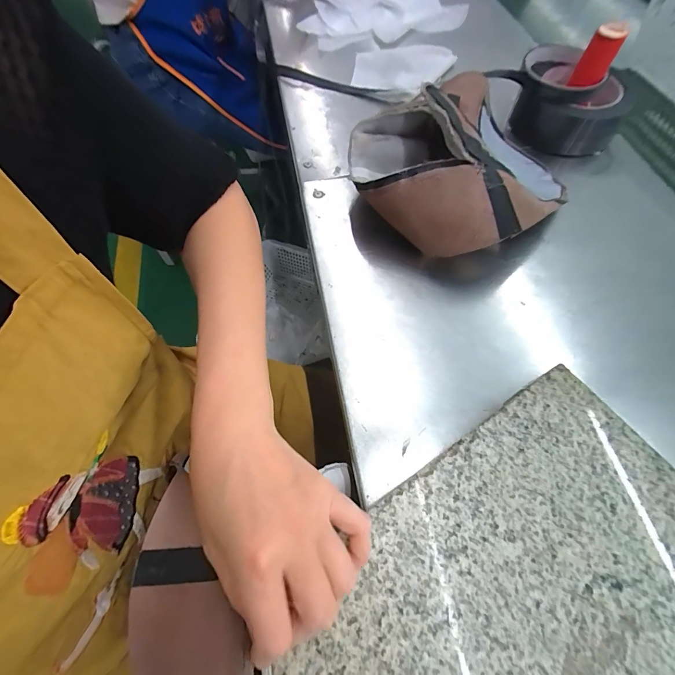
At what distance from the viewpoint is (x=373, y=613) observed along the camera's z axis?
19.8 cm

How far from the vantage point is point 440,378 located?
2.227 feet

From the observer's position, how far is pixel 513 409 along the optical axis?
24.7cm

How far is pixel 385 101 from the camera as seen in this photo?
45.5 cm

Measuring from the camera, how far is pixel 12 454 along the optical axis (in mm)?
133

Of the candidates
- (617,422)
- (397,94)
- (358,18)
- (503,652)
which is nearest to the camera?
(503,652)

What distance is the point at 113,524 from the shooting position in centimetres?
21.3

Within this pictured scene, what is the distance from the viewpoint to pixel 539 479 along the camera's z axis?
22.6 centimetres

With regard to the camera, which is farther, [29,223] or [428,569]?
[428,569]

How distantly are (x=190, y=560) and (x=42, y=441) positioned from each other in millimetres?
114

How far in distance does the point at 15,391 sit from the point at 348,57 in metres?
0.62

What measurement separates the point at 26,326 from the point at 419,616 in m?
0.25

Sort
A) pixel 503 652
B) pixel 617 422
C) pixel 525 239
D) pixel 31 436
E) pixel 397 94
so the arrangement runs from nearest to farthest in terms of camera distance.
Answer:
pixel 31 436 < pixel 503 652 < pixel 617 422 < pixel 525 239 < pixel 397 94

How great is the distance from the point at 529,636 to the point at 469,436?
0.11 metres

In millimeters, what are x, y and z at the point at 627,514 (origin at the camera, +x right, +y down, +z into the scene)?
(186, 113, 216)

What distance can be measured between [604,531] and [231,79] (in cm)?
105.4

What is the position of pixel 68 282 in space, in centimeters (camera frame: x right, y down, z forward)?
(-12.9, -2.6, 16.1)

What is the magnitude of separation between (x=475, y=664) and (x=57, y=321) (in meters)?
0.28

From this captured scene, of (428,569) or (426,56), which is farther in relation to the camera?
(426,56)

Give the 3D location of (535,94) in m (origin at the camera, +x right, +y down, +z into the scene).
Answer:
(0.233, -0.286, 0.395)

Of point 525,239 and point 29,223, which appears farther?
point 525,239

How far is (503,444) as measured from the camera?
237mm

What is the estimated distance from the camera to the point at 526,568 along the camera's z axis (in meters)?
0.20
